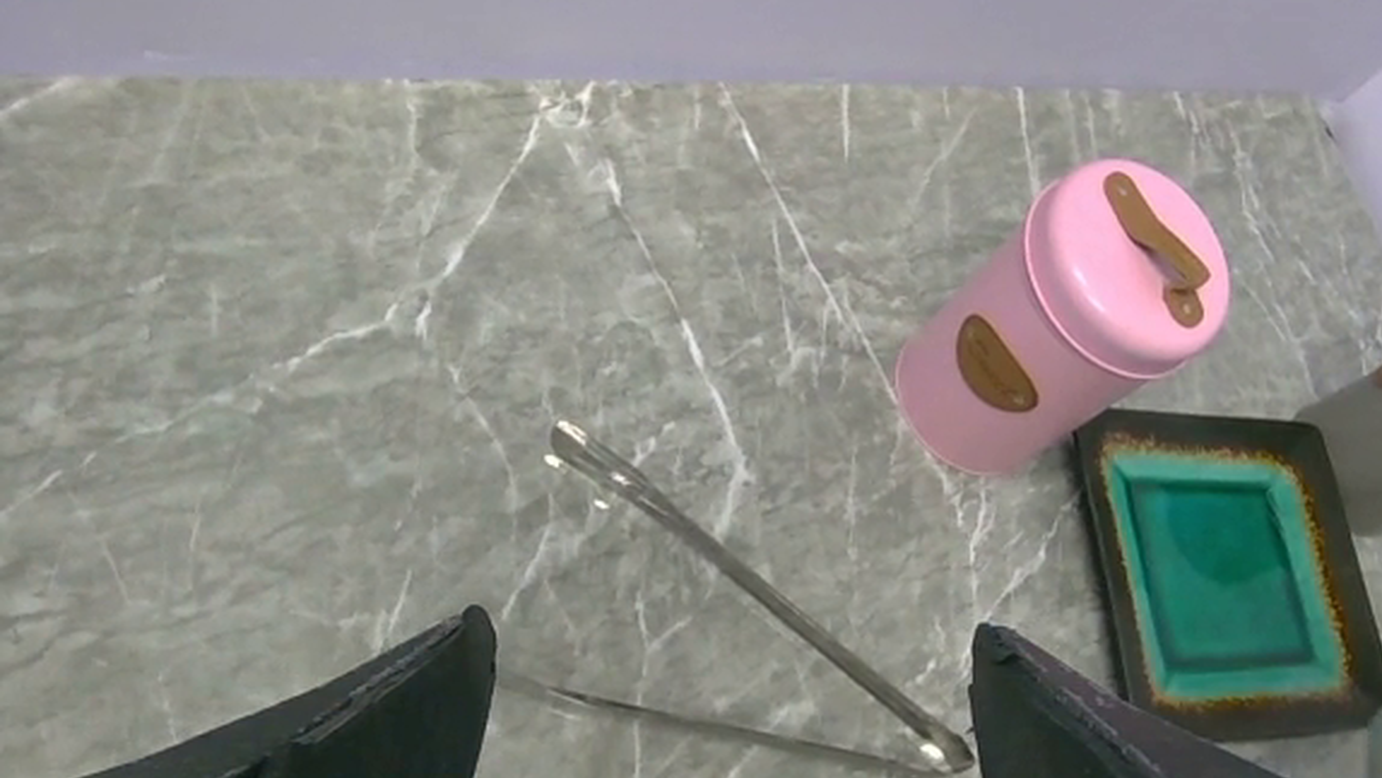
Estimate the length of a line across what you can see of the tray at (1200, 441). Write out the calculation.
Physical size ≈ 20.8 cm
Edges: (1202, 417), (1265, 738)
Apparent size = √((1265 - 1202)² + (738 - 417)²) = 327 px
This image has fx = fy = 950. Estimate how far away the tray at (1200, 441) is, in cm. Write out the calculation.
Distance from the camera = focal length × physical size / apparent size = 950 × 20.8 / 327 = 60.4 cm
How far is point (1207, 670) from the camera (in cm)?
56.6
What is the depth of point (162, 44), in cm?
46.8
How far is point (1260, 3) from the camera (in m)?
0.695
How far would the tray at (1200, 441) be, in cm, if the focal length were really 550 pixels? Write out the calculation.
Distance from the camera = focal length × physical size / apparent size = 550 × 20.8 / 327 = 35.0 cm
